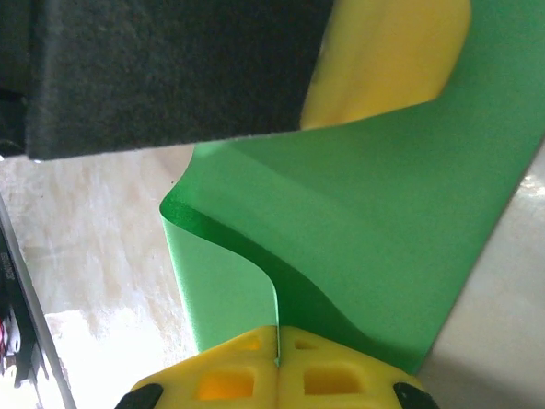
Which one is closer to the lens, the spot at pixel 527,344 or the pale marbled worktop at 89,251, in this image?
spot at pixel 527,344

